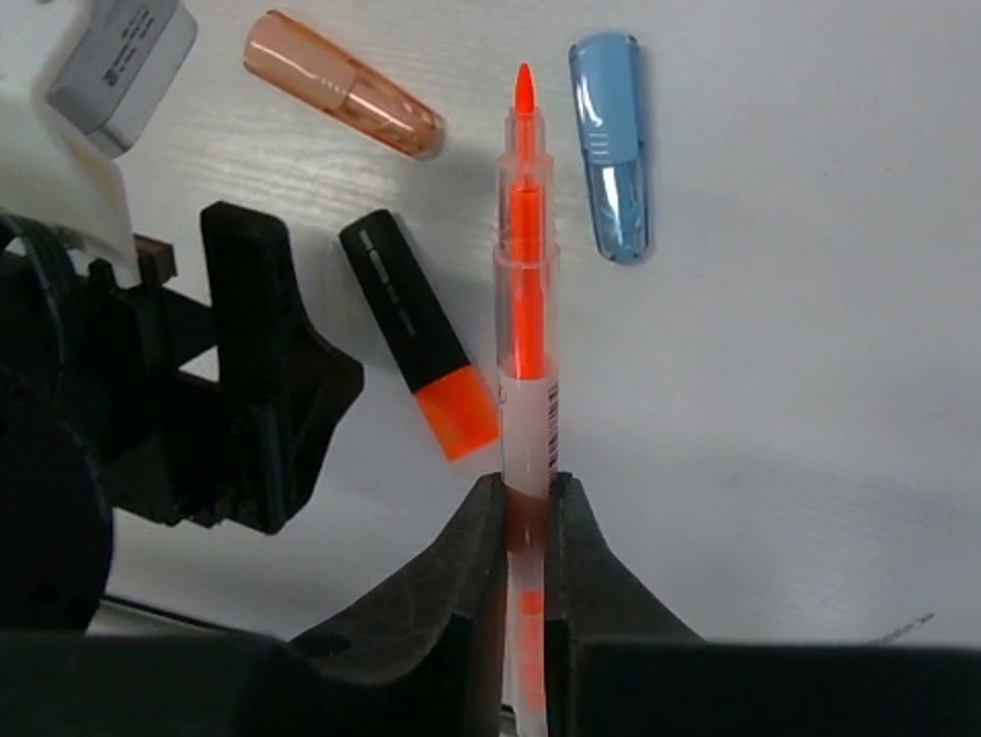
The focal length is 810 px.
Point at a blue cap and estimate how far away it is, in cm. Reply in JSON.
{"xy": [606, 74], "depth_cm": 30.1}
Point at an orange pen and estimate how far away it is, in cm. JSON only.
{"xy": [528, 253], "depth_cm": 12.5}
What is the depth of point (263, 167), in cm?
33.7
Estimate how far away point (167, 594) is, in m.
0.368
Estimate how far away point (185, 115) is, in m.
0.340
